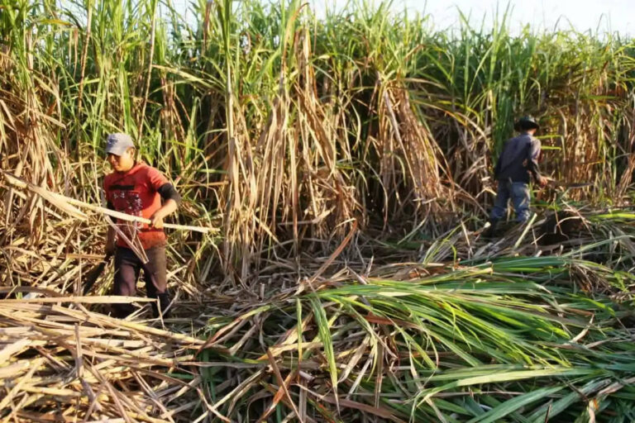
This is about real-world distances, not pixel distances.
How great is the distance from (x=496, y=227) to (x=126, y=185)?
2.57 metres

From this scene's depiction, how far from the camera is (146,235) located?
2781 millimetres

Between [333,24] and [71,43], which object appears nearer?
[71,43]

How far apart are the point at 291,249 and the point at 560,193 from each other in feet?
6.70

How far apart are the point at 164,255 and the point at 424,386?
1.47 meters

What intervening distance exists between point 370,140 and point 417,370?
2.12 m

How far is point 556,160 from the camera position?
4.61 metres

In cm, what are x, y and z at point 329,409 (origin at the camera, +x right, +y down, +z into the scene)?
(4, 69, 201)

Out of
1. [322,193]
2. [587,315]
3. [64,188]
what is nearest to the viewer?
[587,315]

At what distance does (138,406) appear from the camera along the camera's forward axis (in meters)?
1.91

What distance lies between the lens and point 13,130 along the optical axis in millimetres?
2898

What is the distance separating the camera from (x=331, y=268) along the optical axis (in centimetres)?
352

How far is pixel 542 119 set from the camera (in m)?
4.54

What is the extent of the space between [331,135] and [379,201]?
824 mm

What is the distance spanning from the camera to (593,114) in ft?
14.9

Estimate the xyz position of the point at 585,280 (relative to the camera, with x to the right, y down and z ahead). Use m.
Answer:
(1.37, 0.35, 2.93)

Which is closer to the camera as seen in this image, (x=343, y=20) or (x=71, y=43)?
(x=71, y=43)

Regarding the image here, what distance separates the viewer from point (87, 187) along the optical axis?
10.4 ft

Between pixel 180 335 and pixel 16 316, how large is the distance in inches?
23.2

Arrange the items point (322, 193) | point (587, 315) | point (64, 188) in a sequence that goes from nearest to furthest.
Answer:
point (587, 315) → point (64, 188) → point (322, 193)

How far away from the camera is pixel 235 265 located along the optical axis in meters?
3.22

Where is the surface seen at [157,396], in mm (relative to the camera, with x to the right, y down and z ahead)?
(-557, 646, 1997)

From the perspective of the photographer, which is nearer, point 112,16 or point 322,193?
point 112,16
